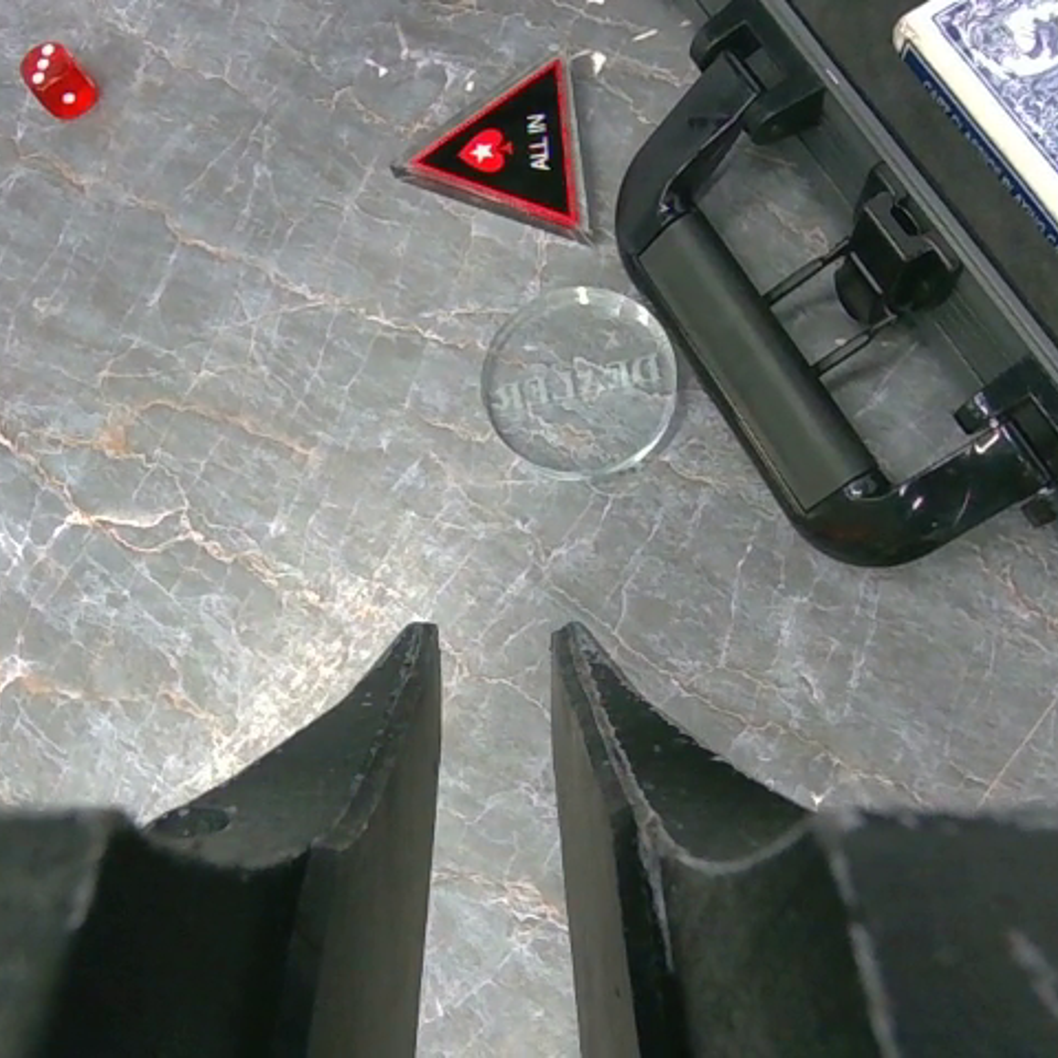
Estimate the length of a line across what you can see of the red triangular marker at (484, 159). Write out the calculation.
True size ≈ 5.8 cm
Edges: (395, 170), (577, 148)
Apparent size = √((577 − 395)² + (170 − 148)²) = 183 px
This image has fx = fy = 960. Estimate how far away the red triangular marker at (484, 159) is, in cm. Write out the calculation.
Depth = focal length × true size / apparent size = 960 × 5.8 / 183 = 30.4 cm
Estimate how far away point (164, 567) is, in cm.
29.5
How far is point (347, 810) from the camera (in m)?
0.077
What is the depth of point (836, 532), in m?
0.246
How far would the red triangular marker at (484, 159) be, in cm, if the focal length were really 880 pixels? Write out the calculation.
Depth = focal length × true size / apparent size = 880 × 5.8 / 183 = 27.9 cm
